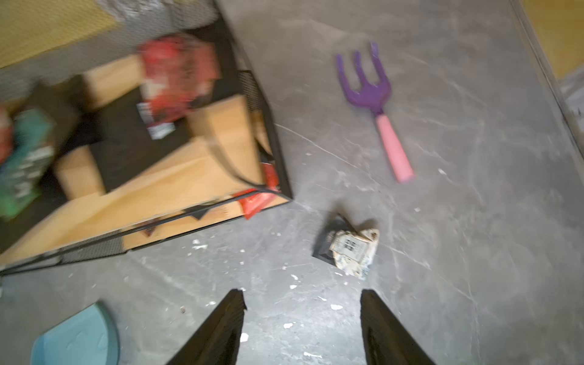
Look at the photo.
Please determine whether the surface at x=84, y=80 is closer to the camera than the surface at x=326, y=338. Answer yes or no.

yes

Please determine whether the pink handle at x=394, y=148 is closer to the camera than the surface at x=221, y=182. Answer yes or no.

no

Please determine whether the surface at x=178, y=53 is closer to the camera than the surface at x=427, y=172. Answer yes or no.

yes

